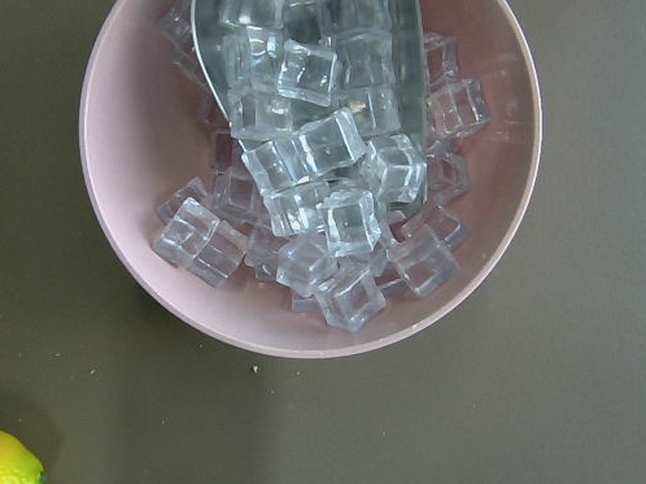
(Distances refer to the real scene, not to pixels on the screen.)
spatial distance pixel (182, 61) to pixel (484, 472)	29 cm
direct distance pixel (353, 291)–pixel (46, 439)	22 cm
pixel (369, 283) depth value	28 cm
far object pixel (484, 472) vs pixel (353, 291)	pixel (484, 472)
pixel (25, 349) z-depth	36 cm
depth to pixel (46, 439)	37 cm
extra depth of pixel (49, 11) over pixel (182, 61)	5 cm
